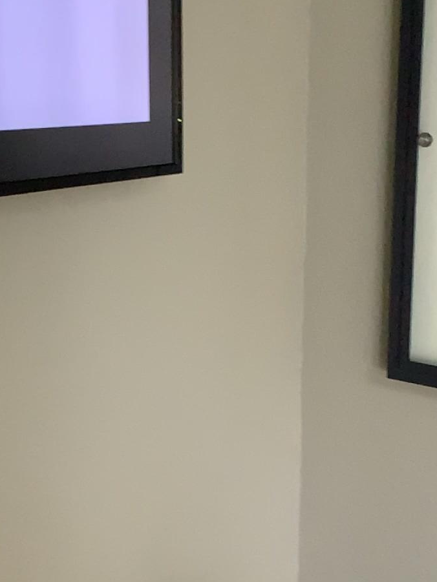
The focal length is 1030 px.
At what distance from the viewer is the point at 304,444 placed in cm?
260

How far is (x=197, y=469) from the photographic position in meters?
2.31

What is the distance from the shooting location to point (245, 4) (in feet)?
7.27

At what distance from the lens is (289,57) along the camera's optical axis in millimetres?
2370

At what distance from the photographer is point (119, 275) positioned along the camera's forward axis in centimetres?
200

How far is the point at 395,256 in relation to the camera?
7.82ft

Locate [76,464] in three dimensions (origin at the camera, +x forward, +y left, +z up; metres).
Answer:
(1.98, 0.27, -0.33)

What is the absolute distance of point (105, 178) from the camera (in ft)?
6.09

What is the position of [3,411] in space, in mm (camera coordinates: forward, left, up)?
(1812, 372, -208)

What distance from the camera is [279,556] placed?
266 cm

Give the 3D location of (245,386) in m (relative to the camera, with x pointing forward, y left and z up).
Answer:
(2.43, -0.07, -0.23)

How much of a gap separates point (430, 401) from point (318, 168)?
606 mm

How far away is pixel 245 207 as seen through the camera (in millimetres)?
2331
